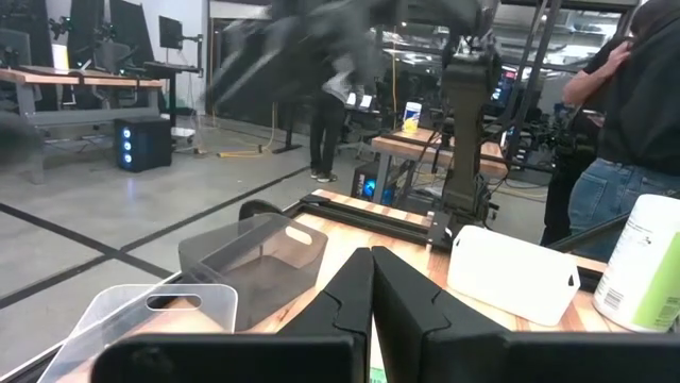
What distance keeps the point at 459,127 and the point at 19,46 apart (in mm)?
3902

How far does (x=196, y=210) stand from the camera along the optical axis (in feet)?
8.449

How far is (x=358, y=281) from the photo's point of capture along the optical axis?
0.260 ft

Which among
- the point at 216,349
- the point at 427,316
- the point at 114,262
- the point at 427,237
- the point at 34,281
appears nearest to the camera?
the point at 216,349

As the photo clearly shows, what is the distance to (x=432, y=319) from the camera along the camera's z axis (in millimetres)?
62

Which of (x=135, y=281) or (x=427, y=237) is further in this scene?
(x=135, y=281)

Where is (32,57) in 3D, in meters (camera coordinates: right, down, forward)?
(-2.815, -1.242, 3.093)

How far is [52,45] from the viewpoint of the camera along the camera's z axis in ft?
9.959

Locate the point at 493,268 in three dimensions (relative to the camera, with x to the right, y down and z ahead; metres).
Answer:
(0.248, 0.121, 0.563)

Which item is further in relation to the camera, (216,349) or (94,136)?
(94,136)

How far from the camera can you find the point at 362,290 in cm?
7.4

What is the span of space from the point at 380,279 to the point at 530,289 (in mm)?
550

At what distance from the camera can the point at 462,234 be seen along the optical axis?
25.30 inches

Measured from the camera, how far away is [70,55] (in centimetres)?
325.8

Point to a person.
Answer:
[638,117]

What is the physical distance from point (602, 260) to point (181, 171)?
333.1 cm

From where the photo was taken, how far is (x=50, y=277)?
5.508 feet

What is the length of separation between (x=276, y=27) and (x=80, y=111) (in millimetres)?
3428
